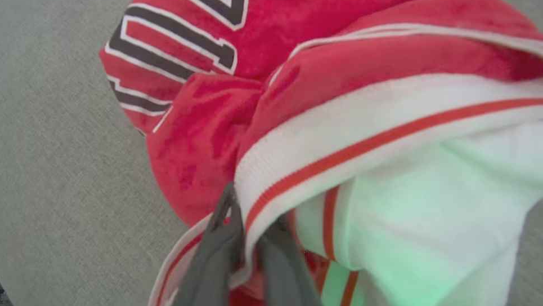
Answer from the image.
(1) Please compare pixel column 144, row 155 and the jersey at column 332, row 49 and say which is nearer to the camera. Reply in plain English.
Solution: Should be the jersey at column 332, row 49.
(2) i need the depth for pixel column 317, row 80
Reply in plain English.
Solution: Approximately 8.5 cm.
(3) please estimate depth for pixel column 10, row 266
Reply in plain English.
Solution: Its depth is about 15.7 cm.
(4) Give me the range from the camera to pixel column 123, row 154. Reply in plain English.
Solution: Approximately 16.3 cm.
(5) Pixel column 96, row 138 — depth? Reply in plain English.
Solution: Estimated at 16.9 cm.
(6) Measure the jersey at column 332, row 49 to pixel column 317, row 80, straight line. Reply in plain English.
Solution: My estimate is 1.3 cm.
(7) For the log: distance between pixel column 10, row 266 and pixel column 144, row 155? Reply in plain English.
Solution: My estimate is 11.1 cm.
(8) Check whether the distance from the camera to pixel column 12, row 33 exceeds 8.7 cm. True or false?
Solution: True
